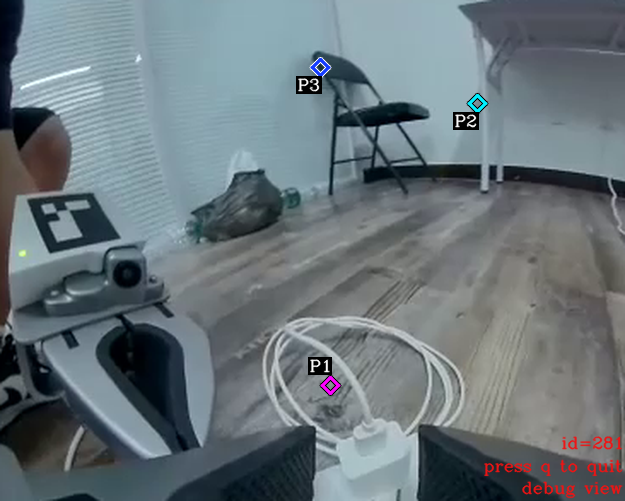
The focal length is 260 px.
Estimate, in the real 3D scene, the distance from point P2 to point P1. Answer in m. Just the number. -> 1.690
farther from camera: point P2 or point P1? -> point P2
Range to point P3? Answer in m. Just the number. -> 1.234
